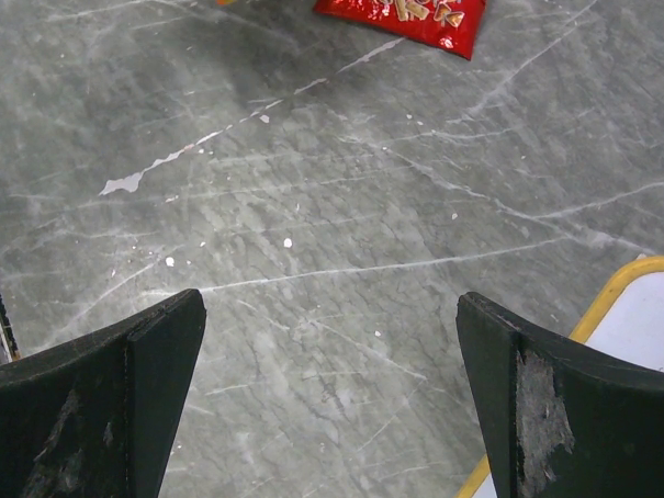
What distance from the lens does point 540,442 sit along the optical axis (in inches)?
3.48

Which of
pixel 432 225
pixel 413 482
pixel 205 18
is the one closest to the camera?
pixel 413 482

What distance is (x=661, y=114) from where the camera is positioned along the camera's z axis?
0.337 metres

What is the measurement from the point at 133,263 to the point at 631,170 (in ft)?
1.315

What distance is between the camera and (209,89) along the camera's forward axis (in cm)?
38.1

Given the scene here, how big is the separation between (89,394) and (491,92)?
363 mm

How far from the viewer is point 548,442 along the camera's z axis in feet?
0.279

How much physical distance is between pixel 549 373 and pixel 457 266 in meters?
0.244

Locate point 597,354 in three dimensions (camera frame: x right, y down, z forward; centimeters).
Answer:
(5.7, 2.3, 8.9)

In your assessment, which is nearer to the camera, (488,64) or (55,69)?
(488,64)

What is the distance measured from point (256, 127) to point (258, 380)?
0.205 metres

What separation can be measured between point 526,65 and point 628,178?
0.411 feet

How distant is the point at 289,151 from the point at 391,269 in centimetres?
12.9

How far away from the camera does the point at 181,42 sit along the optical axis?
397 millimetres

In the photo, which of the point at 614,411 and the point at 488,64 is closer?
the point at 614,411

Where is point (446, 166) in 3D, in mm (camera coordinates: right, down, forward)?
(92, -66, 343)

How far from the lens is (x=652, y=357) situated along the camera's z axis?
0.187 meters

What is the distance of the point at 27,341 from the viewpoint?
341mm

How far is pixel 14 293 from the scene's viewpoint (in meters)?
0.352

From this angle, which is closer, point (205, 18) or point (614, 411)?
point (614, 411)

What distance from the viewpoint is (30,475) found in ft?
0.225

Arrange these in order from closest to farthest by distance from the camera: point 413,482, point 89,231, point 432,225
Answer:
point 413,482 < point 432,225 < point 89,231

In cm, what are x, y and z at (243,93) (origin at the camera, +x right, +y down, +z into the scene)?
(-7.7, -13.5, 37.7)
